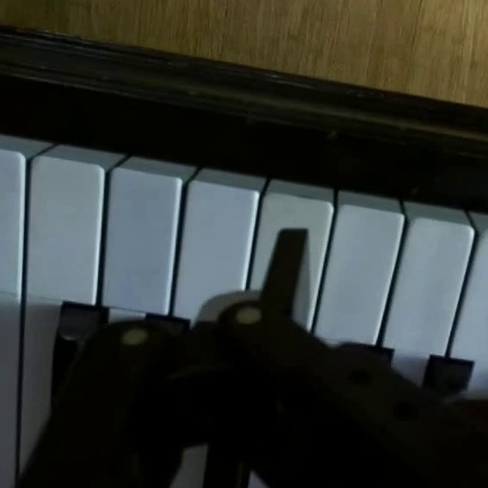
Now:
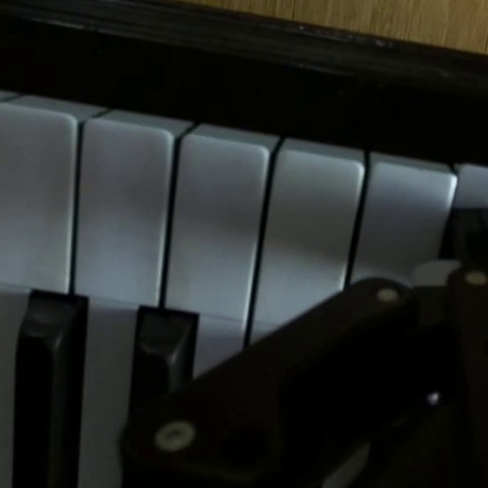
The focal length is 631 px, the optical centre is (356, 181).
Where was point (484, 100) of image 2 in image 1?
[221, 114]
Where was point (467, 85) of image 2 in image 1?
[210, 101]
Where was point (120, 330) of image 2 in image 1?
out of view
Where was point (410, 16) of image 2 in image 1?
[340, 16]
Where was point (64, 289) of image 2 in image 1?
out of view
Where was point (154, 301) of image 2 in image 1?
out of view
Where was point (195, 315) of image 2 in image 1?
out of view
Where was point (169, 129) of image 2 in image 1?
out of view
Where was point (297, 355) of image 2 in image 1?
on the gripper
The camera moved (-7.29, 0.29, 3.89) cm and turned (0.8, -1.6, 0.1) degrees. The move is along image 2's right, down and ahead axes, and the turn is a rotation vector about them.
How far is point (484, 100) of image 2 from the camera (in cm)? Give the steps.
Match in image 1: (221, 114)
Lens distortion: small
Without the rotation = (221, 114) rotated by (-0.8, 1.6, -0.1) degrees = (239, 123)
Parallax in x = 239 − 484 = -245 px
Pixels from centre = 239 − 356 = -117 px
Depth = (focal length × move right − pixels from centre × move ahead) ÷ parallax = (631 × (-7.29) − (-117) × 3.89) ÷ (-245) = (-4599.99 − (-455.13)) ÷ (-245) = -4144.86 ÷ (-245) = 16.9 cm
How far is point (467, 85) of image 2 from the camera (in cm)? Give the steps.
Match in image 1: (210, 101)
Lens distortion: small
Without the rotation = (210, 101) rotated by (-0.8, 1.6, -0.1) degrees = (229, 111)
Parallax in x = 229 − 467 = -238 px
Pixels from centre = 229 − 356 = -127 px
Depth = (focal length × move right − pixels from centre × move ahead) ÷ parallax = (631 × (-7.29) − (-127) × 3.89) ÷ (-238) = (-4599.99 − (-494.03)) ÷ (-238) = -4105.96 ÷ (-238) = 17.3 cm
